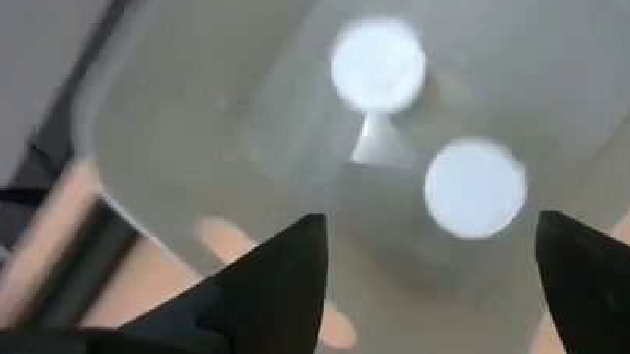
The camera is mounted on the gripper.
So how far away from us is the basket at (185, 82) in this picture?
Roughly 167 millimetres.
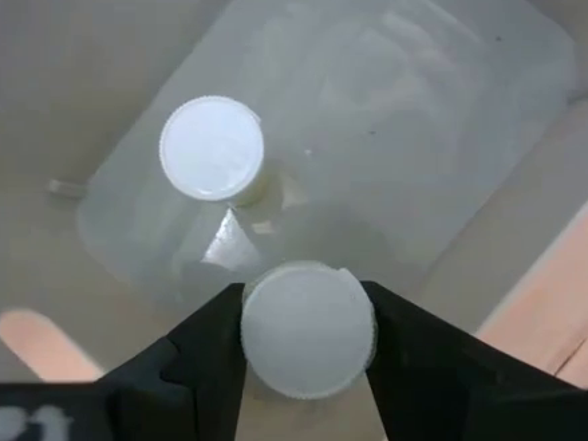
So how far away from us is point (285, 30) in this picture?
Roughly 166 millimetres.
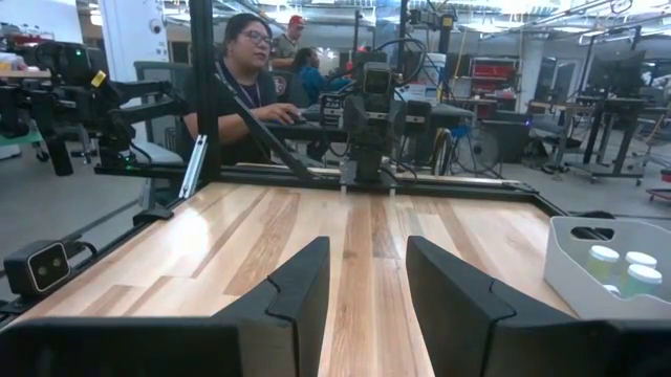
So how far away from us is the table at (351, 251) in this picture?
Roughly 504 millimetres.
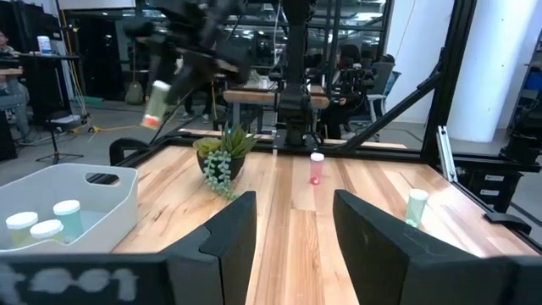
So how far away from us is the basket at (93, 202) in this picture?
Roughly 433 millimetres.
